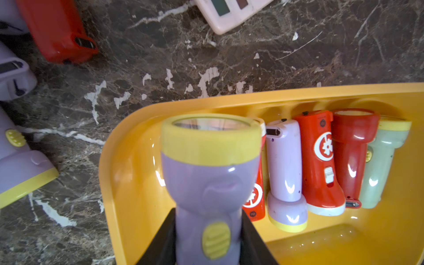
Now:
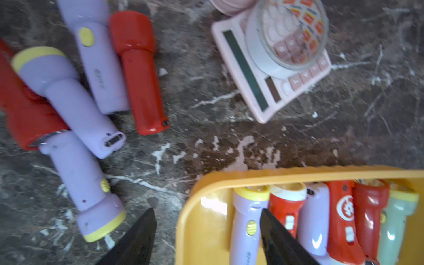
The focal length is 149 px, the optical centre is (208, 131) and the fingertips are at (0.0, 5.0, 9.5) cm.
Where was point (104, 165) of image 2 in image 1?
[19, 115]
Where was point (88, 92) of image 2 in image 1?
out of view
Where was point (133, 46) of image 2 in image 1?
out of view
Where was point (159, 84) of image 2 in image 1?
out of view
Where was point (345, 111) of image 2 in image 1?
[332, 31]
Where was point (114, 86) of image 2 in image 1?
out of view
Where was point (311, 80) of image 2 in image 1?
out of view
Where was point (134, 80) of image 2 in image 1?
out of view
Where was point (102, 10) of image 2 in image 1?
out of view
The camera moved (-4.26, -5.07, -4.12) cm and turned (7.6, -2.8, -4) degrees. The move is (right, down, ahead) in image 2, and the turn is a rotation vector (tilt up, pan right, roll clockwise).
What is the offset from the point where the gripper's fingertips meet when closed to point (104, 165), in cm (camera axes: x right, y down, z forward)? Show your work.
Match in image 1: (19, 115)
Lens distortion: small
Without the rotation = (19, 115) rotated by (-7.6, 2.8, 4) degrees = (39, 123)
Disparity in x = 39 - 104 = -65 px
Pixels from centre = 39 - 208 = -169 px
Depth = (focal length * move right - pixels from centre * move ahead) / disparity = (149 * (-4.26) - (-169) * (-4.12)) / (-65) = (-634.74 - 696.28) / (-65) = -1331.02 / (-65) = 20.5 cm
Right of the camera: about -14.2 cm
Down from the camera: about 4.4 cm
From the fingertips = (right, down, depth) - fingertips = (-14.2, 4.4, 20.5) - (0.0, 5.0, 9.5) = (-14.2, -0.6, 11.0) cm
Is that point where the fingertips would close? no
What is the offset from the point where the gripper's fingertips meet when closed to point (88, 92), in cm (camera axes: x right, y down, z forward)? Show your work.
Match in image 1: out of view, so can't triangulate
Depth by eye: about 17.2 cm
Right of the camera: about -13.9 cm
Down from the camera: about -4.2 cm
From the fingertips = (right, down, depth) - fingertips = (-13.9, -4.2, 17.2) - (0.0, 5.0, 9.5) = (-13.9, -9.2, 7.7) cm
Is that point where the fingertips would close? no
